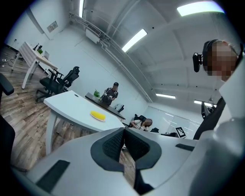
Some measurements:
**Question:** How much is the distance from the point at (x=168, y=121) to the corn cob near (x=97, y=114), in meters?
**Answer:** 4.239 meters.

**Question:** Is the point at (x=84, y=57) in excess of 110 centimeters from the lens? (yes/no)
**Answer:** Yes.

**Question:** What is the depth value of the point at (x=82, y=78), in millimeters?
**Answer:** 2524 millimeters.

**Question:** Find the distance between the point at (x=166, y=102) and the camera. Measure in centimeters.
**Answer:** 376.1 centimeters.

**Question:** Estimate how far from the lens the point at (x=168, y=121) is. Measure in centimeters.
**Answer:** 299.3 centimeters.

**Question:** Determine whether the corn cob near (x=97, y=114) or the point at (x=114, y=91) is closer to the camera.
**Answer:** The corn cob near (x=97, y=114).

